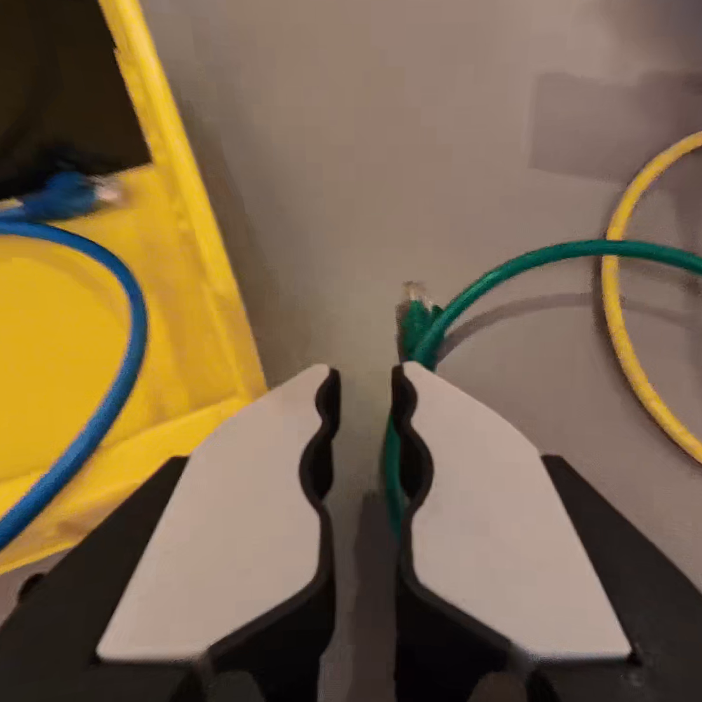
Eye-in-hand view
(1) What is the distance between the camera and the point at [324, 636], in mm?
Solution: 70 mm or so.
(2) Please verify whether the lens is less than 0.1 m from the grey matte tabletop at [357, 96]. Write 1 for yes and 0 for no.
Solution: 0
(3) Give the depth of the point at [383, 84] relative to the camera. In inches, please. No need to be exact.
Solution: Somewhere near 11 in.
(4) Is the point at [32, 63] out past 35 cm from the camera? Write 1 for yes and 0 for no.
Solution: 0
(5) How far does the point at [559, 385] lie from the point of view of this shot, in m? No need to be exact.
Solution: 0.20 m from the camera.
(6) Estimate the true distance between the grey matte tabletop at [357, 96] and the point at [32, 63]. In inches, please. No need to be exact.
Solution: I'd say 5 in.
